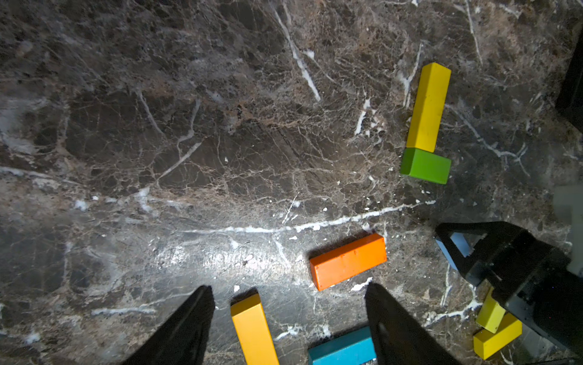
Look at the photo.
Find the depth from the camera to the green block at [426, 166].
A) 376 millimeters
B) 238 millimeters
B

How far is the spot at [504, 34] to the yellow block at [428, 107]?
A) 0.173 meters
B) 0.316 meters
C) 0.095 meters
A

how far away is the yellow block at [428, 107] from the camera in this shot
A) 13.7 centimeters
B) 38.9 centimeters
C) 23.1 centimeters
C

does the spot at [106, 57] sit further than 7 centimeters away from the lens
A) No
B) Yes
B

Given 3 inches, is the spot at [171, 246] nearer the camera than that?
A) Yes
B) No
B

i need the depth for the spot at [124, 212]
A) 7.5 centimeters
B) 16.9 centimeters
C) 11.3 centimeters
B

